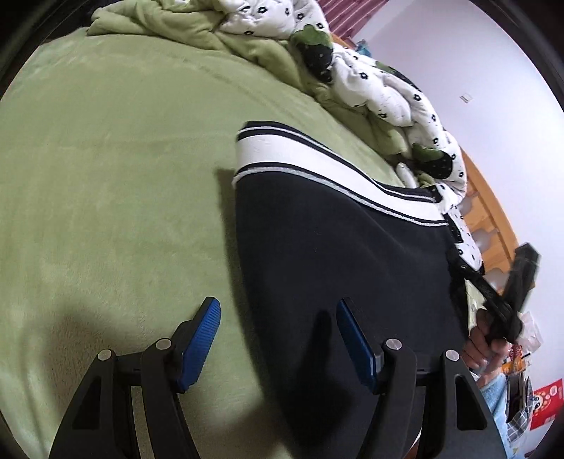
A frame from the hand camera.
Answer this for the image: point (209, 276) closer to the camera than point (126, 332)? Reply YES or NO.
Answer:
NO.
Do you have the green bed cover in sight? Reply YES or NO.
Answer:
YES.
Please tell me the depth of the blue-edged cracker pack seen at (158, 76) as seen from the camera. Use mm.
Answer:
I don't see any blue-edged cracker pack in this image.
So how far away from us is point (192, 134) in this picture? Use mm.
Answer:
About 183 mm.
